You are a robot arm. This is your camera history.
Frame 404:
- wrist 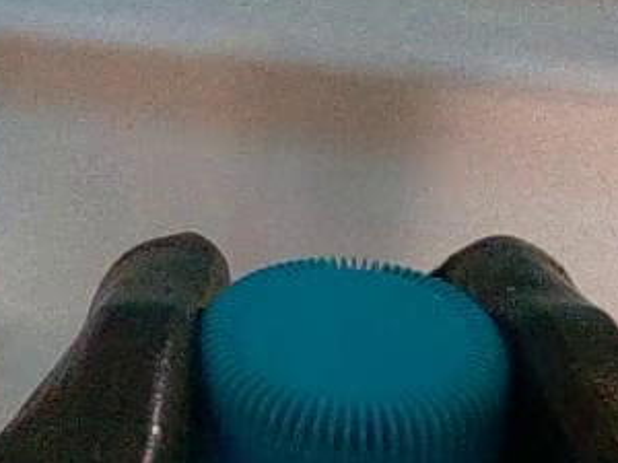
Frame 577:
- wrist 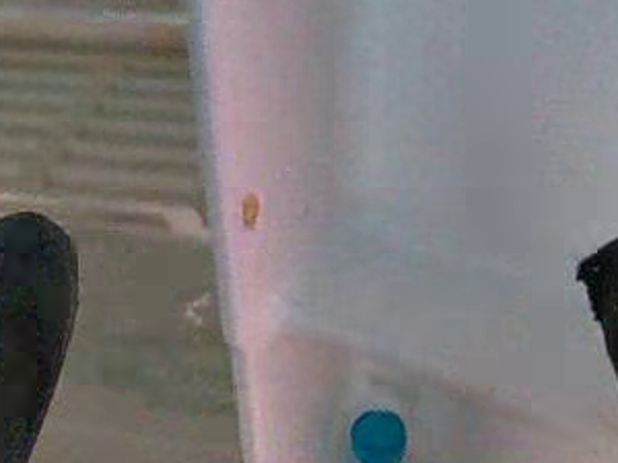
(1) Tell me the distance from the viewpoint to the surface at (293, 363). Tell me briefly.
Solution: Estimated at 15.4 in.
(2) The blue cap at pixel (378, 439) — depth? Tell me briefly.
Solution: 17.5 in or so.
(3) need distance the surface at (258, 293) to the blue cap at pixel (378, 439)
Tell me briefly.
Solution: That's roughly 5.6 in.
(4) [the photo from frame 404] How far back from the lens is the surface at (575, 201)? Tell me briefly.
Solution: 10.0 in from the camera.
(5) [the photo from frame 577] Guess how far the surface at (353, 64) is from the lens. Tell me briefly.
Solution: The surface at (353, 64) sits about 12.8 in away.
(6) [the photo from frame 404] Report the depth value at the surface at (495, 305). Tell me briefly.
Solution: The camera is 3.2 in from the surface at (495, 305).
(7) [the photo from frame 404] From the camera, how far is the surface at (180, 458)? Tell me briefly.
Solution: Estimated at 2.5 in.
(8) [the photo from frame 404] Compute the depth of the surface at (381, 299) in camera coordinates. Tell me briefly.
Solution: Its depth is about 3.2 in.
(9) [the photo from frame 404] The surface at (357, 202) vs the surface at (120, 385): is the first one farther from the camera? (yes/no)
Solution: Yes
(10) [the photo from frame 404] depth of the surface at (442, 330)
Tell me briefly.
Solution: Somewhere near 3.0 in.
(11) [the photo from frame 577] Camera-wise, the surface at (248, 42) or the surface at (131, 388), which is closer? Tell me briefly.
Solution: The surface at (248, 42) is nearer.
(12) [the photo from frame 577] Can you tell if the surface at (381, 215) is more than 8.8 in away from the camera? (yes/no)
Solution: Yes
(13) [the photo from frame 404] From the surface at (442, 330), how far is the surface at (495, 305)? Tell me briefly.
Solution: About 0.3 in.
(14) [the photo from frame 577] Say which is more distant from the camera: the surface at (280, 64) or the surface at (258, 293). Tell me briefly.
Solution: It's the surface at (258, 293).
